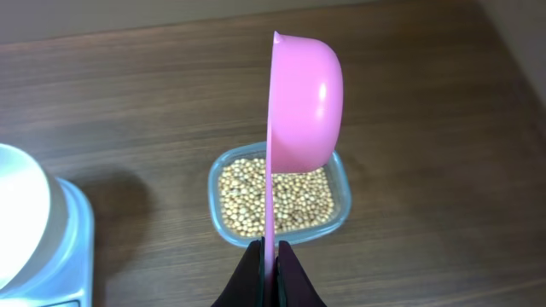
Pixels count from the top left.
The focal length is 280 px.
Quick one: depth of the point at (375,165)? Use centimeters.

41.2 centimeters

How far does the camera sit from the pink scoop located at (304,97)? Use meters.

0.109 meters

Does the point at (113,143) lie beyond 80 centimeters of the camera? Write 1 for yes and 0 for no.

0

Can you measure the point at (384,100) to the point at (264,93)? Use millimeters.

199 millimeters

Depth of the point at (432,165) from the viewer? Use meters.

0.415 meters

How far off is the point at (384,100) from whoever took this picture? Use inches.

17.9 inches

